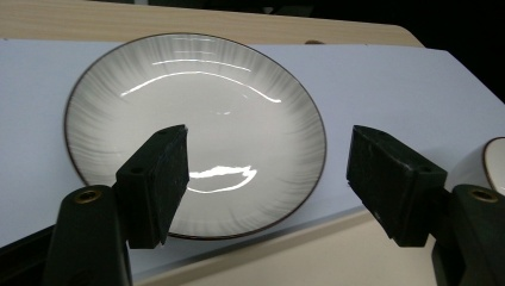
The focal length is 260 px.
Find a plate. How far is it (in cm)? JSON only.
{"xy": [193, 80], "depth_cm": 23.3}
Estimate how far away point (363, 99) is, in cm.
29.7
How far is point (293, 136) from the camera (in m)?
0.220
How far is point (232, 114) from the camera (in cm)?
22.5
